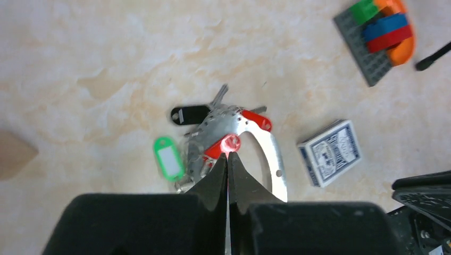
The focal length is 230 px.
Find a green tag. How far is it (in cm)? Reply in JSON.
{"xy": [169, 158], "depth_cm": 24.3}
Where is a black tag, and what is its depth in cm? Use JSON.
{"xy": [189, 113], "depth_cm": 25.5}
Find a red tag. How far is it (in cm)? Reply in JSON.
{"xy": [223, 147], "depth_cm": 25.8}
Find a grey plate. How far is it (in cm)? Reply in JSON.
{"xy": [361, 53], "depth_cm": 36.5}
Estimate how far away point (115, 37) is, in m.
0.236
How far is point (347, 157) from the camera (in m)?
0.321
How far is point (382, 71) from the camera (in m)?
0.380
